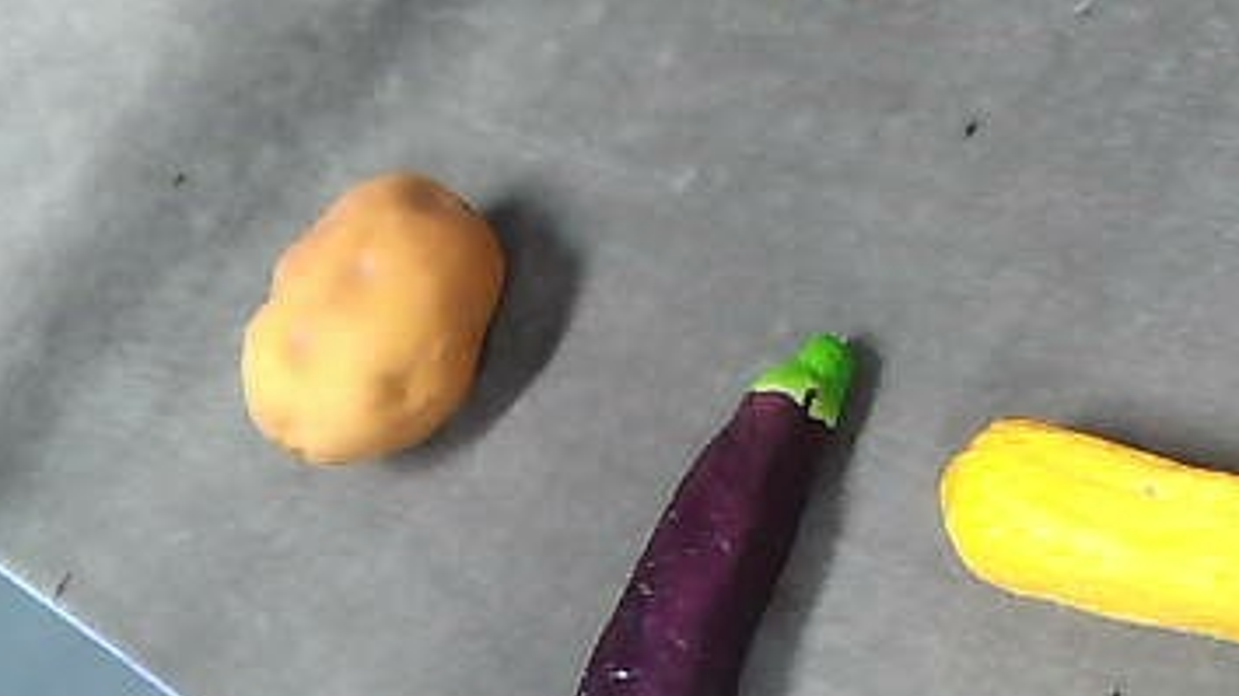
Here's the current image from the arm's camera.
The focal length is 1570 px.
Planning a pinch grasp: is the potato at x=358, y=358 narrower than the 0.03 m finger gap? No.
